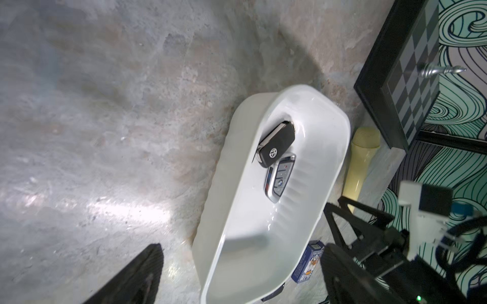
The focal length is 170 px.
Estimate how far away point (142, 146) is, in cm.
15.0
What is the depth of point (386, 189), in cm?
70.4
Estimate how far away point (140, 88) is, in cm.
13.6
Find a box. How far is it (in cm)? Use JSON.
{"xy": [313, 250], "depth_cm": 40.4}
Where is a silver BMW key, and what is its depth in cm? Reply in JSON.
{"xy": [279, 170], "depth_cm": 24.0}
